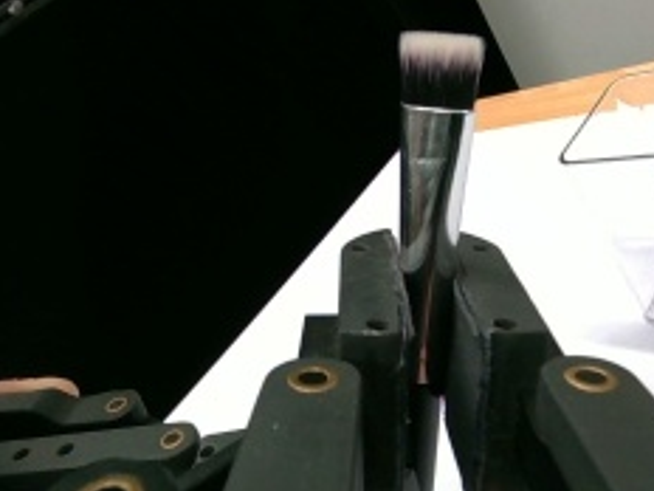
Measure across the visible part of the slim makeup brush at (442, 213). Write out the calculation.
Actual span ≈ 5.3 cm
Edges: (442, 32), (442, 393)
Span in pixels = 393 - 32 = 361 px
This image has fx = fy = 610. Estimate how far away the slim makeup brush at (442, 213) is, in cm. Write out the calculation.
Depth = focal length * actual span / span in pixels = 610 * 5.3 / 361 = 9.0 cm
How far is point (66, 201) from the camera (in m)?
1.181
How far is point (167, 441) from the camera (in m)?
0.125
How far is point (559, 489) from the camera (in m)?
0.070
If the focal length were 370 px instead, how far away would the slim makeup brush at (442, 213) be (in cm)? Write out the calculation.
Depth = focal length * actual span / span in pixels = 370 * 5.3 / 361 = 5.4 cm
